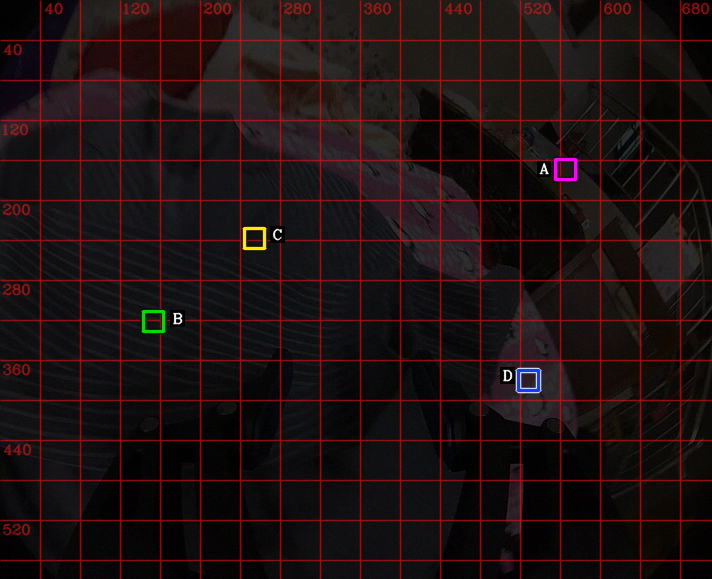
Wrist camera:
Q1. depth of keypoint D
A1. roughly 36 cm

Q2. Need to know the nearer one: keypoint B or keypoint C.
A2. keypoint B

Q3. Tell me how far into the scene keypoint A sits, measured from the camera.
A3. roughly 128 cm

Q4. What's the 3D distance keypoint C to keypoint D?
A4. roughly 44 cm

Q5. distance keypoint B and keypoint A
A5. roughly 209 cm

